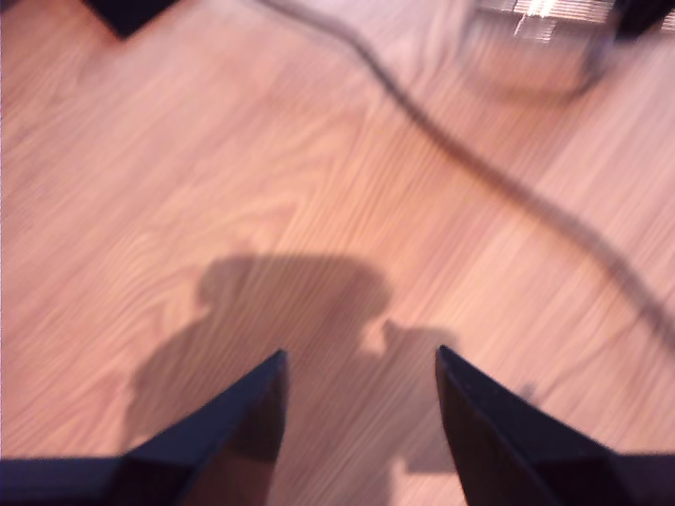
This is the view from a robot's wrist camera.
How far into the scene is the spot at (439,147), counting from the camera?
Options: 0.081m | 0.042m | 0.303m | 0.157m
0.303m

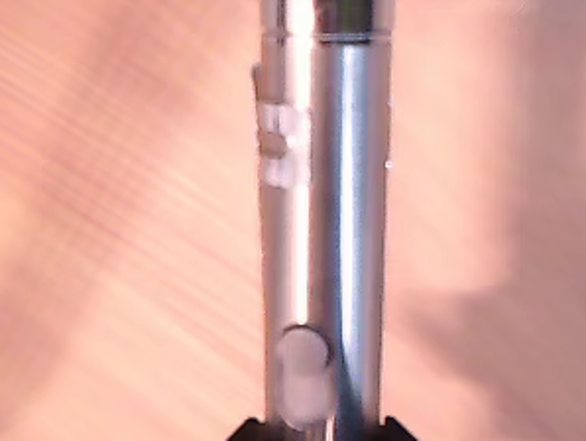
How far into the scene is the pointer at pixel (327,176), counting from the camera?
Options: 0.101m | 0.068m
0.101m

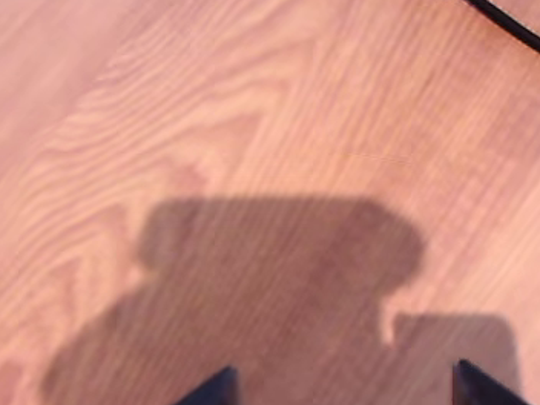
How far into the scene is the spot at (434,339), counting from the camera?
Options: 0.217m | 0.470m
0.217m

